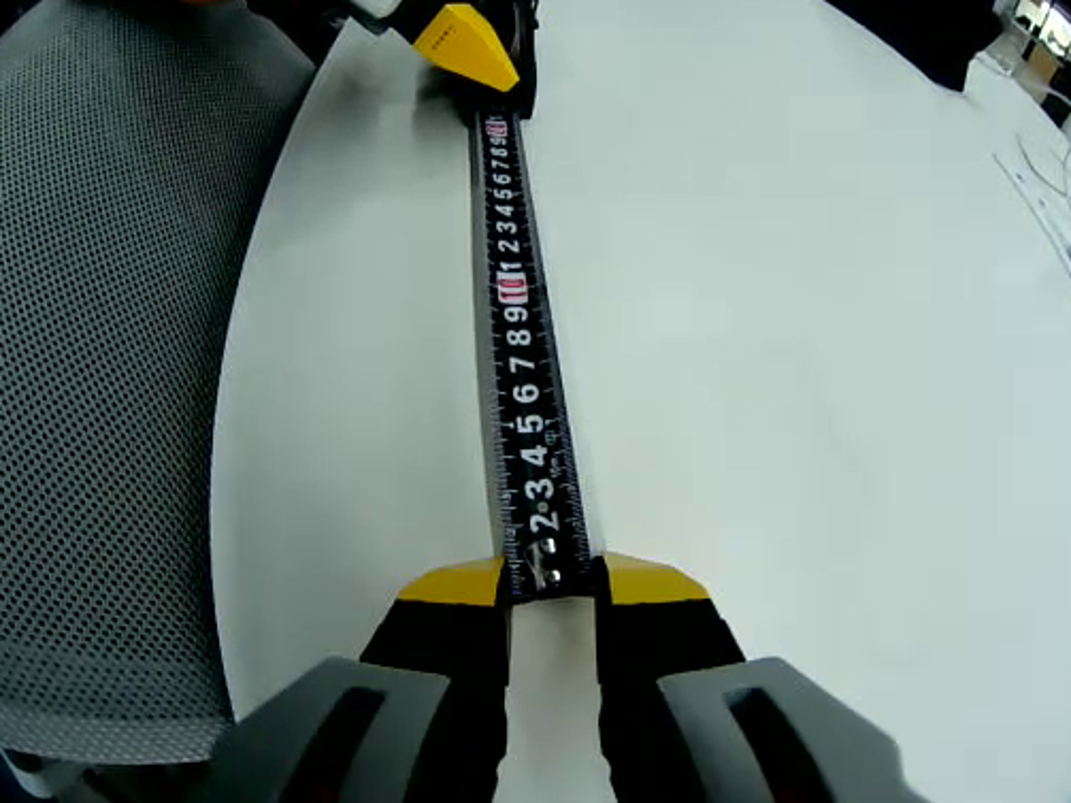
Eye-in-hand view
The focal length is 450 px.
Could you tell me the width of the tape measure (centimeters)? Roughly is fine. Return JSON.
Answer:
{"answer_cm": 2}
